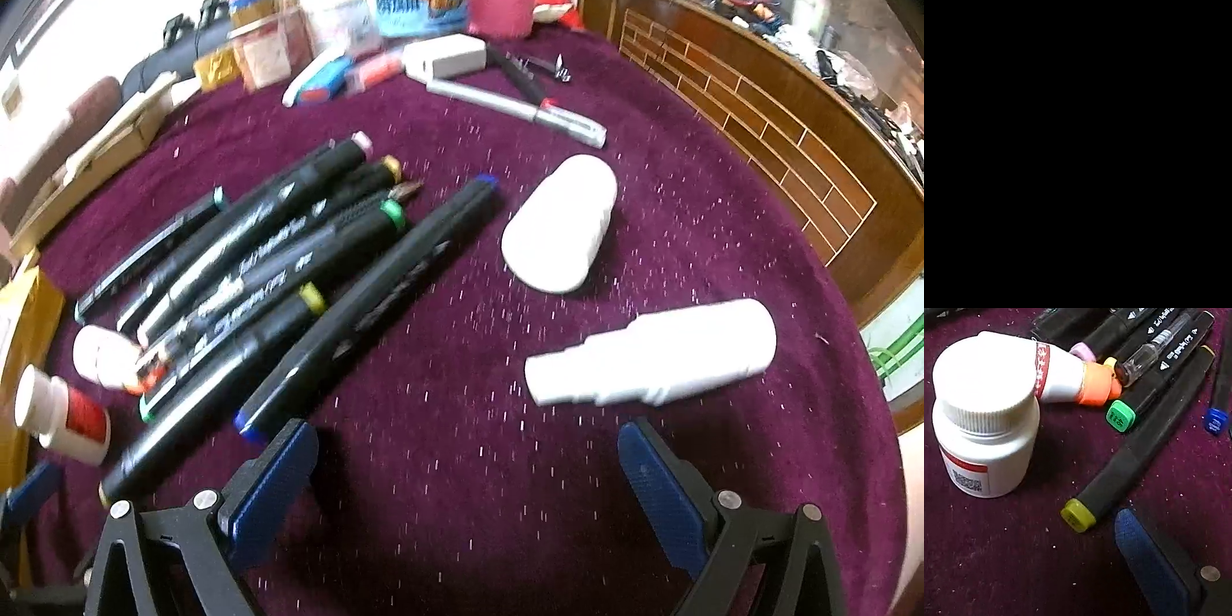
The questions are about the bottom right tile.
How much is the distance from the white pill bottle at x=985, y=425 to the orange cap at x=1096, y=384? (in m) 0.071 metres.
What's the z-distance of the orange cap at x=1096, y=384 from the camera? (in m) 0.130 metres.
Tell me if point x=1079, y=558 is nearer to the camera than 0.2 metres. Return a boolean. True
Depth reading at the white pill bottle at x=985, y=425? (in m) 0.072 metres.
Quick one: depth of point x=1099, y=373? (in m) 0.131 metres.
